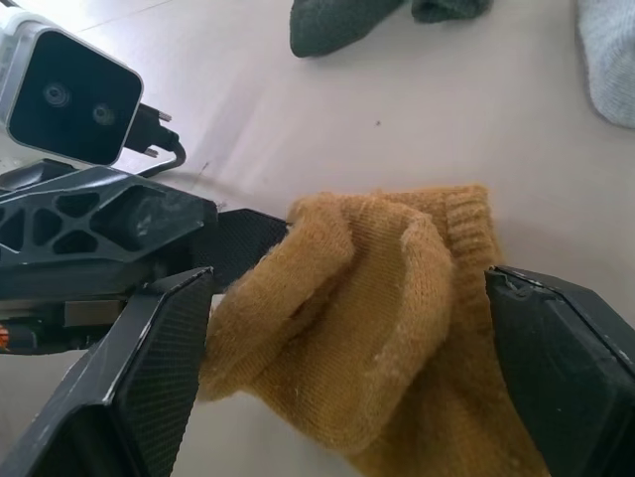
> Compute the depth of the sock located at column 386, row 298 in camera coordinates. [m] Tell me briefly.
Roughly 0.103 meters from the viewpoint.
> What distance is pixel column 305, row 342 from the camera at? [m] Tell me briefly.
Looks like 0.113 meters.
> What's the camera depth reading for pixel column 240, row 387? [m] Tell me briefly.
It's roughly 0.108 meters from the lens.
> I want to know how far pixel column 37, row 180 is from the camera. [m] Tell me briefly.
I'd say 0.120 meters.
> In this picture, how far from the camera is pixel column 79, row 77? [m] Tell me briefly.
About 0.140 meters from the camera.
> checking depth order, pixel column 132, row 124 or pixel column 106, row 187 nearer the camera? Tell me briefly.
That's pixel column 106, row 187.
